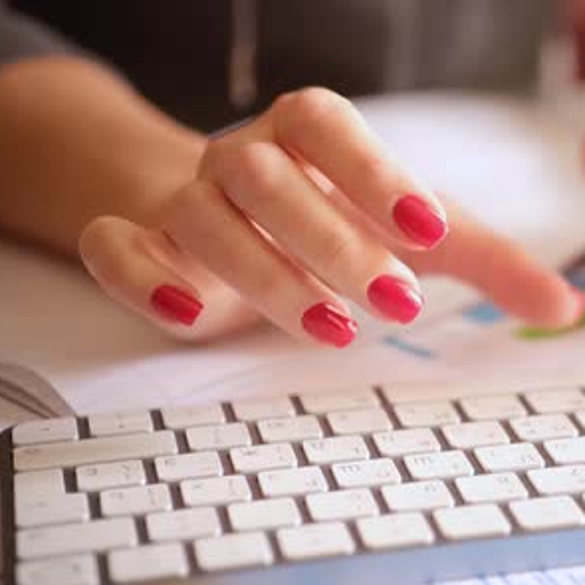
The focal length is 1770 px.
Query: Estimate the actual length of the keyboard key seen at (94, 451). (in inches)
Result: 1.6
